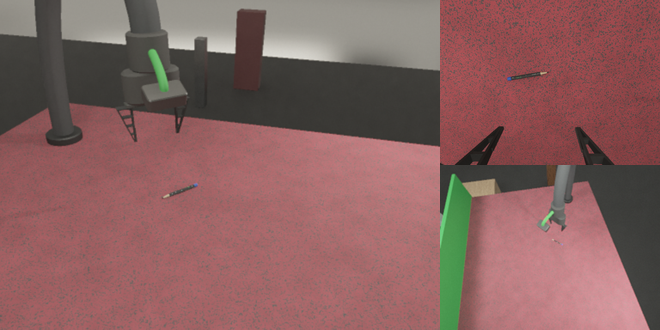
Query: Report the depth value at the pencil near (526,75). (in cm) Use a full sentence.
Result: Seen from the camera, the pencil near (526,75) lies at a depth of 23.2 cm.
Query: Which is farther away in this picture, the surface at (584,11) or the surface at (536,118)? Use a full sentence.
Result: Of the surface at (584,11) and the surface at (536,118), the more distant from the viewpoint is the surface at (536,118).
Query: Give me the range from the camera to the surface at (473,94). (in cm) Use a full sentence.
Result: The distance from the camera to the surface at (473,94) comes out to 25.4 cm.
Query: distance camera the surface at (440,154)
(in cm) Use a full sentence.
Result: Measured from the camera, the surface at (440,154) is 31.7 cm away.
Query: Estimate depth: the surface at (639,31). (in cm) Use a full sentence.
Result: From the viewpoint of this photo, the surface at (639,31) is 21.2 cm away.
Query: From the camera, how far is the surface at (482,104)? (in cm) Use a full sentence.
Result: Along the camera's viewing axis, the surface at (482,104) is 26.2 cm out.
